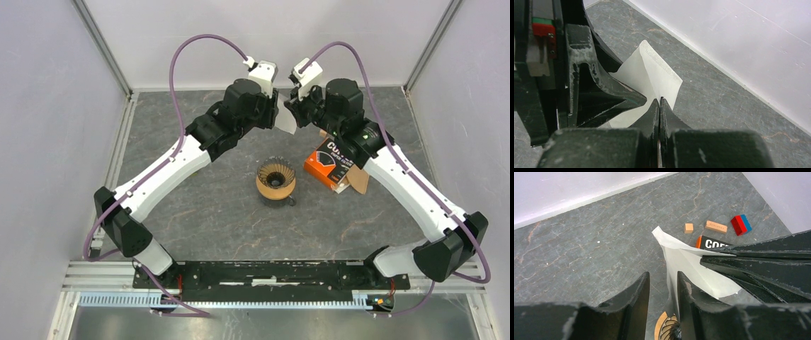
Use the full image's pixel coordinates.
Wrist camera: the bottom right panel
the tan block at (x=716, y=226) lateral position vs fingertips ... Right 18.1 cm
sideways offset of the small orange cube at (x=688, y=228) from fingertips ... Right 8.3 cm
fingertips to the small orange cube at (x=688, y=228) along approach axis ... 30.6 cm
